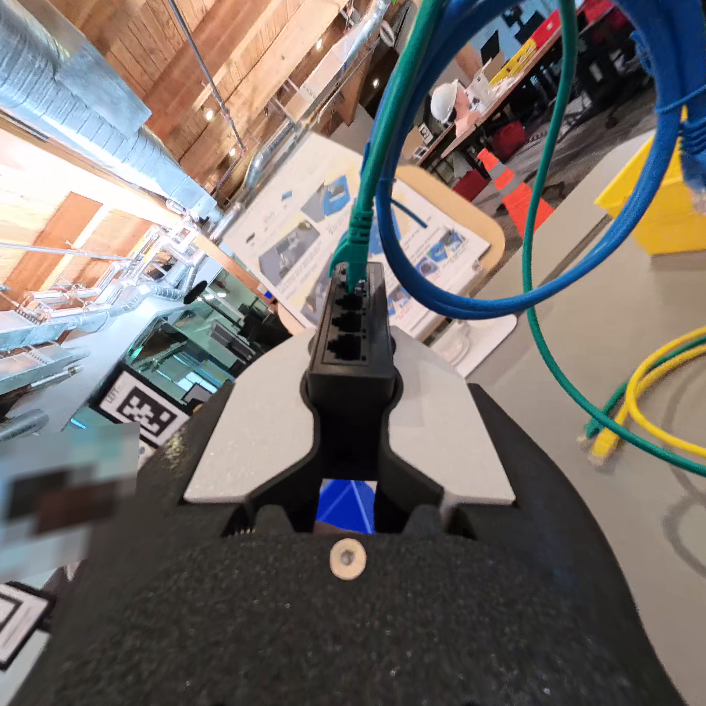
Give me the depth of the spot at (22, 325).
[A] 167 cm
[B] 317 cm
B

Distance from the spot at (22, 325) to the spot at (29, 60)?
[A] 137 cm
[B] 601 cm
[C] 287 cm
C

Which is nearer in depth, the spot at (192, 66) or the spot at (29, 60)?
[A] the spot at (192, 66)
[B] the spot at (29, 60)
B

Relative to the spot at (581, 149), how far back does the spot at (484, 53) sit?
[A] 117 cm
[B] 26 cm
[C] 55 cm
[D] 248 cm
A

